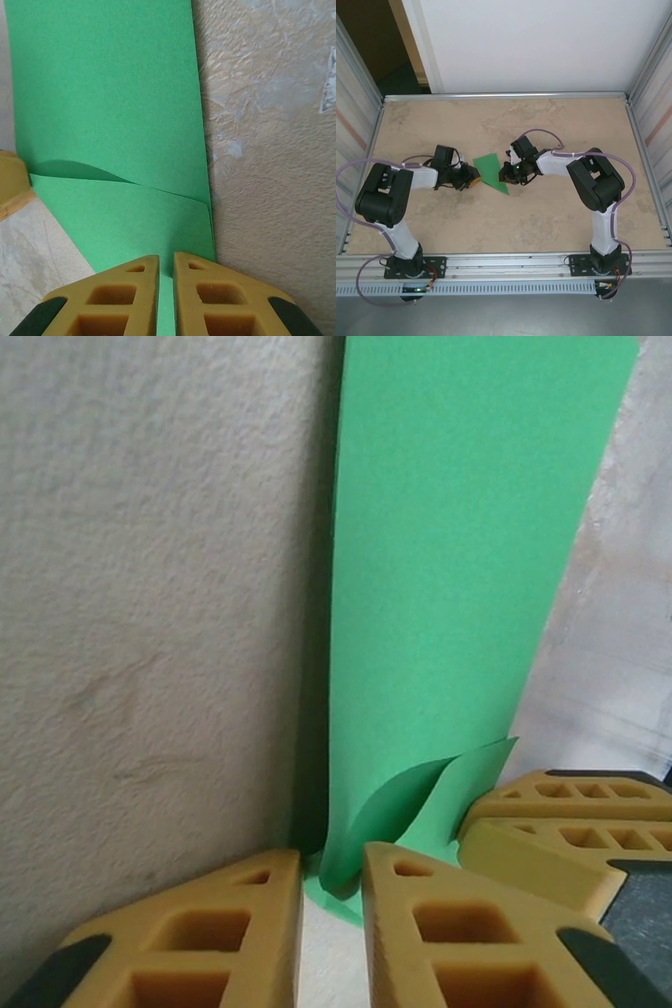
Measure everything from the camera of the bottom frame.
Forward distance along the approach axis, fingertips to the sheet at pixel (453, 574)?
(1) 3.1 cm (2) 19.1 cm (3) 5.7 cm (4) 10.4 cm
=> (1)
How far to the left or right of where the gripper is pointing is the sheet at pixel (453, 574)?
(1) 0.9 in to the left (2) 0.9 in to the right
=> (2)
